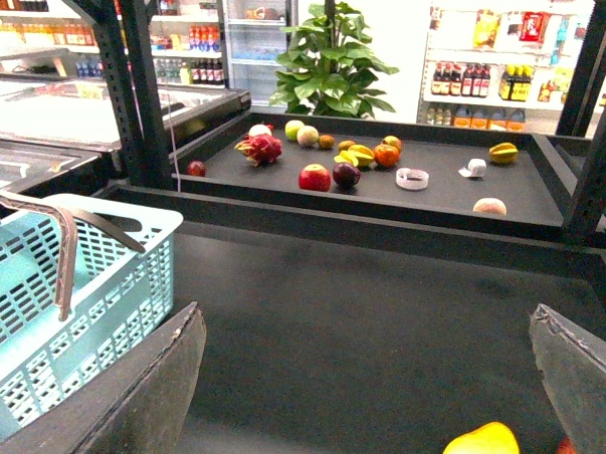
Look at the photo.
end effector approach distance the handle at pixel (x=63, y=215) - 29.0 centimeters
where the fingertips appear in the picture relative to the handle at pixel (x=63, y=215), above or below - below
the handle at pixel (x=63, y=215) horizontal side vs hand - left
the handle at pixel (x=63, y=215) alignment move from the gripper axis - left by 28.4 centimeters, down by 13.9 centimeters
